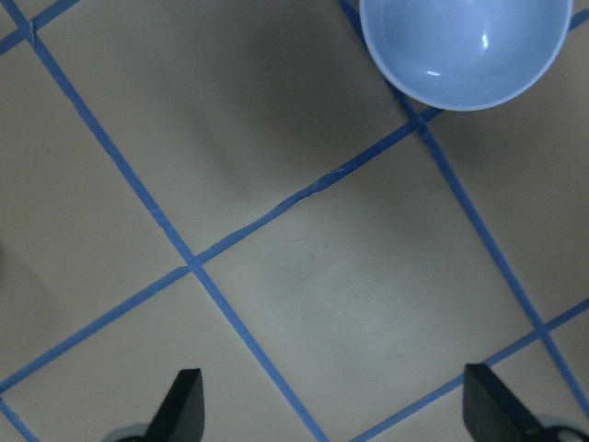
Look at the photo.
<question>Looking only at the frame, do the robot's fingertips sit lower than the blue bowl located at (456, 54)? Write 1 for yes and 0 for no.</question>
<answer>1</answer>
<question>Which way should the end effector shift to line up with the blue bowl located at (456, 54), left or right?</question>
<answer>right</answer>
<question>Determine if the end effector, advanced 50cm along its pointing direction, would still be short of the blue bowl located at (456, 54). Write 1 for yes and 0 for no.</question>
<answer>0</answer>
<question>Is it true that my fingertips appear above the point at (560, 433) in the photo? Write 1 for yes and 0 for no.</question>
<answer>1</answer>
